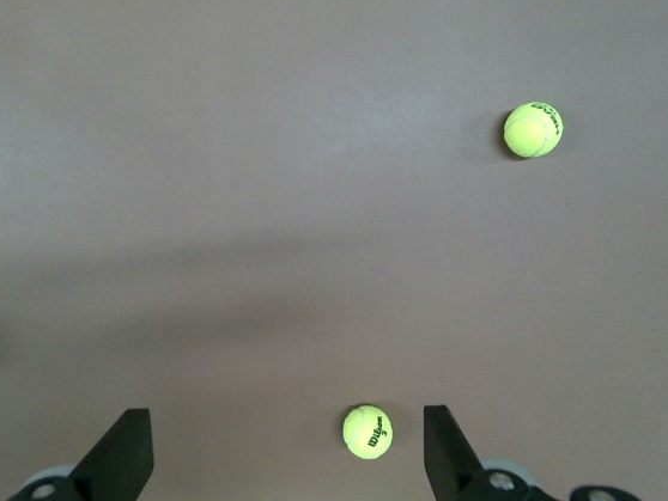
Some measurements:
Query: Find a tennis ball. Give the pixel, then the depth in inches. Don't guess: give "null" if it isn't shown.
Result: <366, 432>, 24.2 in
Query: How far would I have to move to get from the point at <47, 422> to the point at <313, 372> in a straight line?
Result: 15.8 in or so.
